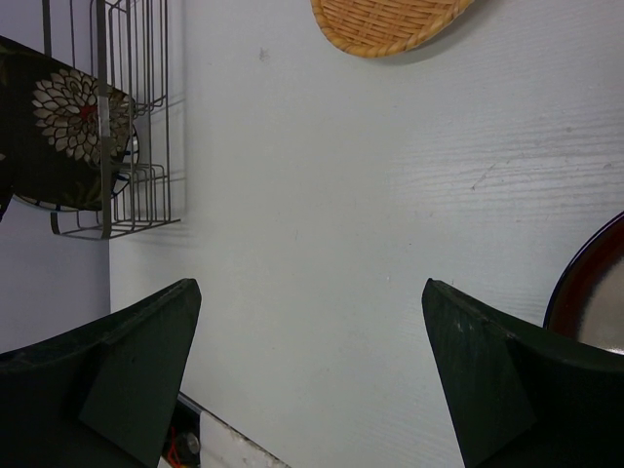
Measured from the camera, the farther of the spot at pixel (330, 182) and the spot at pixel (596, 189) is the spot at pixel (330, 182).
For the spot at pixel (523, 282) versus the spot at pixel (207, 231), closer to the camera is the spot at pixel (523, 282).
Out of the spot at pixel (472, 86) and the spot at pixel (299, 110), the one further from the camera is the spot at pixel (299, 110).
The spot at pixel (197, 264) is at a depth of 0.52m.
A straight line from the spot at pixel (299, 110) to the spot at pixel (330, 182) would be 0.08m long.
